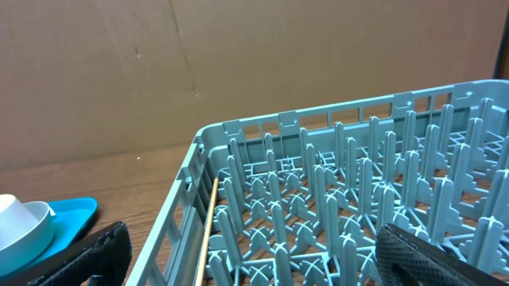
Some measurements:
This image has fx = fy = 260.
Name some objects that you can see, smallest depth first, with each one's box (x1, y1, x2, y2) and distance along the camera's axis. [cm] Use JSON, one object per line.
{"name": "wooden chopstick", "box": [195, 178, 219, 286], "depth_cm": 34.1}
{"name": "light blue bowl", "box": [0, 202, 55, 276], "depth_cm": 34.3}
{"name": "light blue dish rack", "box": [127, 80, 509, 285], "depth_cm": 37.9}
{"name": "blue tray", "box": [2, 197, 98, 278], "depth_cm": 44.0}

